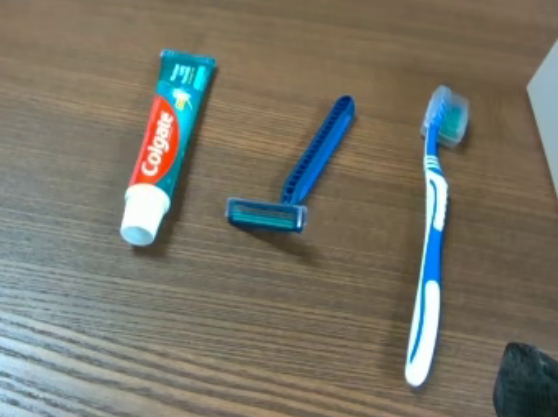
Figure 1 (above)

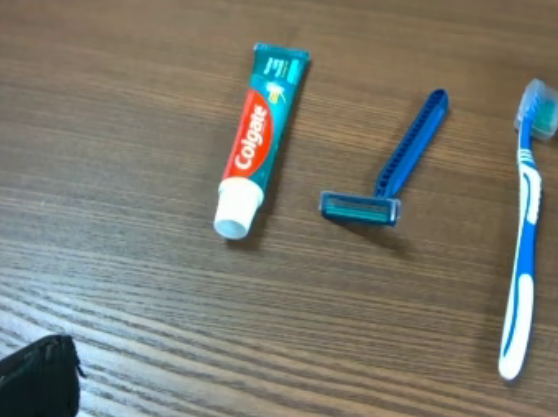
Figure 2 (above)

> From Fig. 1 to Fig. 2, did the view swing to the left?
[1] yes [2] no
[1] yes
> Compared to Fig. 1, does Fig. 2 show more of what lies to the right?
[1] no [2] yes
[1] no
